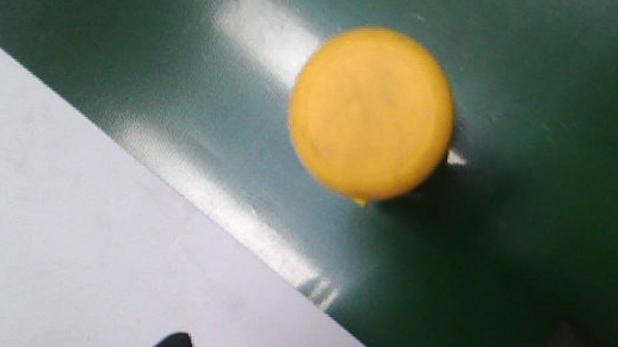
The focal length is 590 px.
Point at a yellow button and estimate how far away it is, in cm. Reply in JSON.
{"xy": [371, 100], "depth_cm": 10.3}
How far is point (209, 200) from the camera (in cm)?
21.3
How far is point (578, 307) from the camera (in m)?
0.198
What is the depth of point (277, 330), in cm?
28.4
